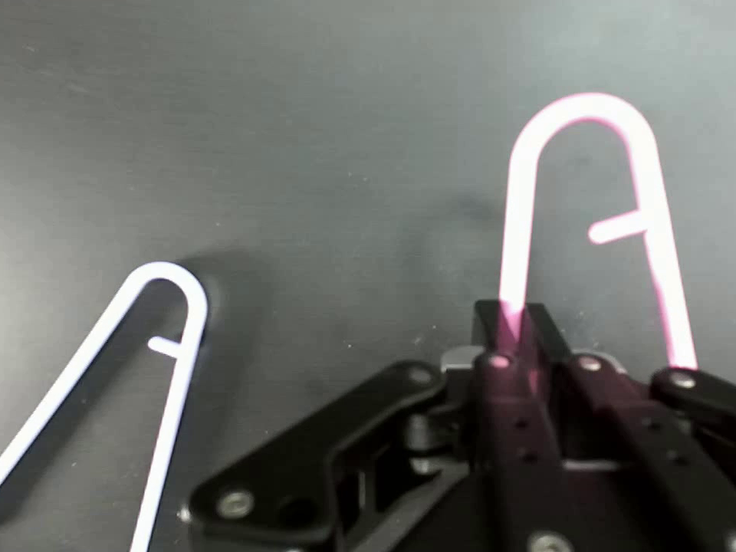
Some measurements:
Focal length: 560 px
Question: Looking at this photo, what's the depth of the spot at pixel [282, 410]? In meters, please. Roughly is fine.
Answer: 0.27 m

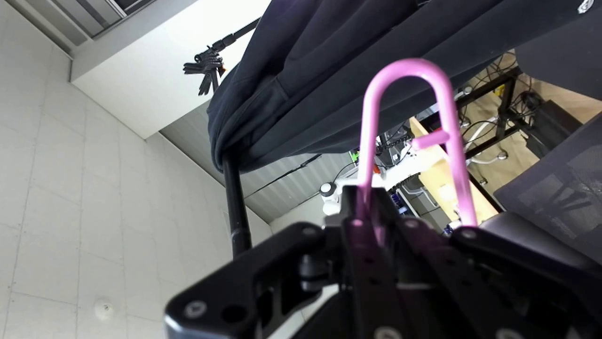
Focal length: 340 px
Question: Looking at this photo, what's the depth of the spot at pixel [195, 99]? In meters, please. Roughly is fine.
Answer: 3.01 m

